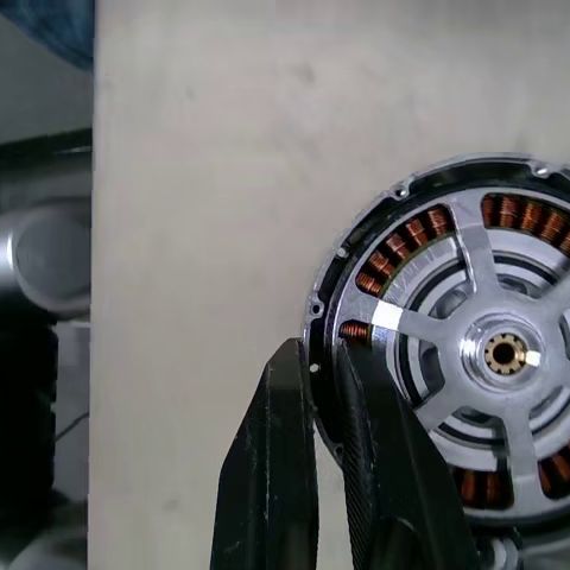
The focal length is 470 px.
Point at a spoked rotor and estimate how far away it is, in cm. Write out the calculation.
Location: (501, 353)
Endpoints: (480, 157), (480, 527)
Size in the image = 527 - 157 = 370 px
Actual size ≈ 7.4 cm
Distance from the camera = focal length · actual size / size in the image = 470 · 7.4 / 370 = 9.4 cm
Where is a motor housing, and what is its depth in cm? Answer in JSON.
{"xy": [508, 214], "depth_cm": 9.6}
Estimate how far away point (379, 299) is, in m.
0.097
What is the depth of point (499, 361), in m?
0.091
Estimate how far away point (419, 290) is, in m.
0.097
